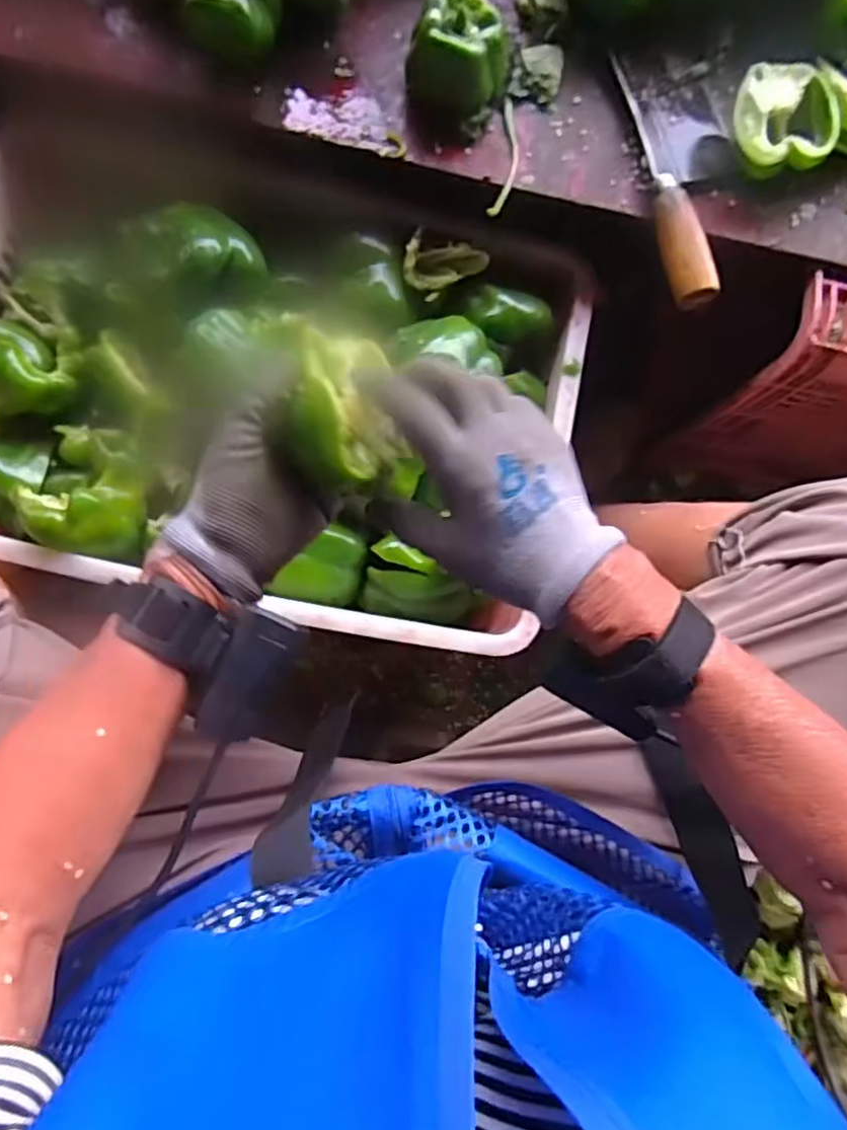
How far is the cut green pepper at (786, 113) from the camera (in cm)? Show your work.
Opposite edges: (765, 62), (765, 178)
Actual span across the line of sight ≈ 8.9 cm
Span in pixels = 178 - 62 = 116 px
Focal length ≈ 670 px
Distance from the camera = focal length * actual span / span in pixels = 670 * 8.9 / 116 = 51.4 cm
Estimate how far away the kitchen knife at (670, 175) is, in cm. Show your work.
Opposite edges: (646, 52), (712, 300)
Actual span across the line of sight ≈ 19.9 cm
Span in pixels = sqrt((712 - 646)^2 + (300 - 52)^2) = 257 px
Distance from the camera = focal length * actual span / span in pixels = 670 * 19.9 / 257 = 51.9 cm
